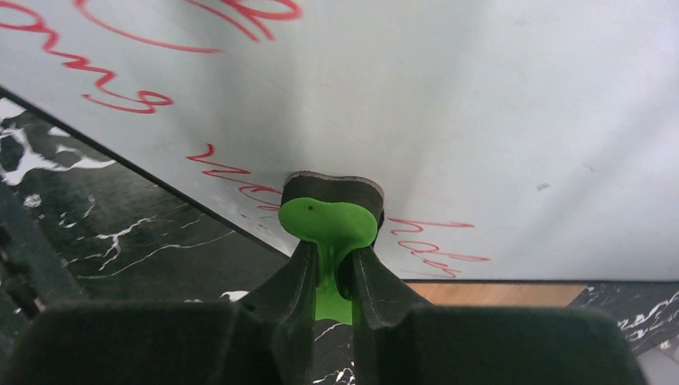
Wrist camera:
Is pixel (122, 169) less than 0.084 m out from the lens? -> No
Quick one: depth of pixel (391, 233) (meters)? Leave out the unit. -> 0.159
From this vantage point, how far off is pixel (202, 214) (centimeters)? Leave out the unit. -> 20.6
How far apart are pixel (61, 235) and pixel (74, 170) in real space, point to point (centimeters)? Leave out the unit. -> 3.9
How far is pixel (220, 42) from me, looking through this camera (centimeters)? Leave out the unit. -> 9.9
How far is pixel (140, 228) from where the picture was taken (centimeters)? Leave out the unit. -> 19.6
